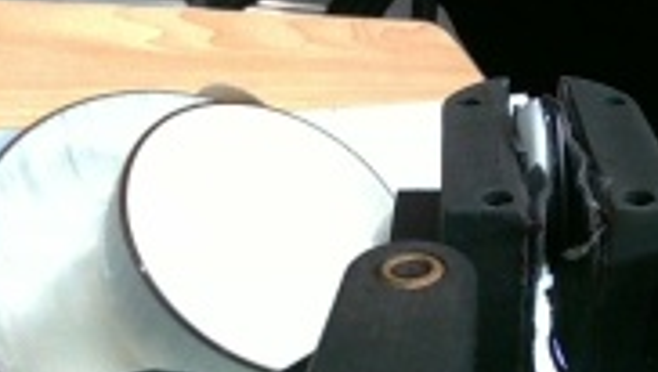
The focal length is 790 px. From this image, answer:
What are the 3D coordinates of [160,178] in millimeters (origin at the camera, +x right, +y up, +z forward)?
(-54, 3, 275)

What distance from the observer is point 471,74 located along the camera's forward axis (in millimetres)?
611

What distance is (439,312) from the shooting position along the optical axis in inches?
2.65

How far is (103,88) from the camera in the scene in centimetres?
41.3

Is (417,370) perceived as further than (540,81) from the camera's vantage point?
No

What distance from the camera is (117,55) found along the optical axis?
0.433 metres

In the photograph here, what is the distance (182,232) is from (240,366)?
0.051 metres

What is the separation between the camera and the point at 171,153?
0.935 feet

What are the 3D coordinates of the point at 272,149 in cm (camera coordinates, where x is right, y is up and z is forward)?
(-2.1, 1.5, 31.6)

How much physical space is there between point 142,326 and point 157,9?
0.268 metres

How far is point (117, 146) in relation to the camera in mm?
343

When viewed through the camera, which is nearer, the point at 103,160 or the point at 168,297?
the point at 168,297

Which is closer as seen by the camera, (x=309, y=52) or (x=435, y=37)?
(x=309, y=52)

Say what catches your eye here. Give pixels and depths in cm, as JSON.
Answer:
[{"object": "cup", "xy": [244, 232], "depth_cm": 29.6}, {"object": "thin handle", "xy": [533, 139], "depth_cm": 9.4}]

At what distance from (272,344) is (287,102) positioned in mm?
238

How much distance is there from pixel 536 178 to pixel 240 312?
7.28 inches

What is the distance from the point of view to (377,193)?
1.058ft

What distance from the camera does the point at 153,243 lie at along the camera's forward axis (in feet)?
0.834
